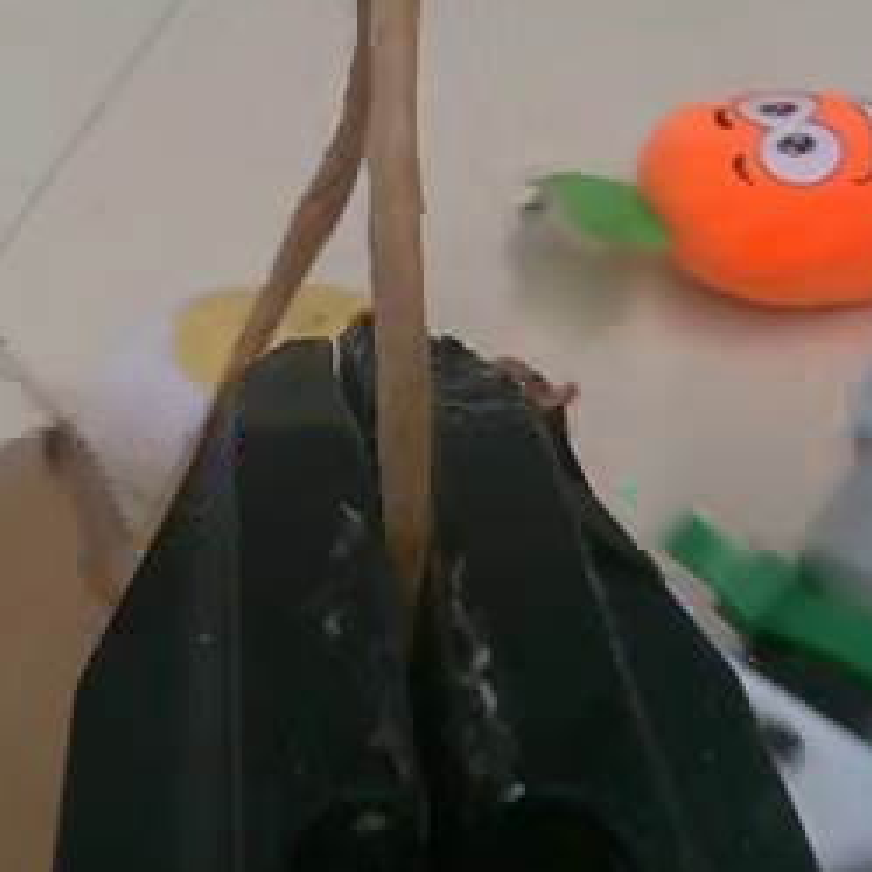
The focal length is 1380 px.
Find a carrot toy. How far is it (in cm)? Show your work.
Position in the image: (786, 197)
Edges: (762, 304), (784, 91)
Span in the image = √((784 − 762)² + (304 − 91)²) = 214 px
Real span ≈ 5.7 cm
Distance = focal length × real span / span in the image = 1380 × 5.7 / 214 = 36.8 cm
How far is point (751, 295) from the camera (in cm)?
35.1
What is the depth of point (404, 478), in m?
0.070
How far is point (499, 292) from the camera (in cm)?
37.6
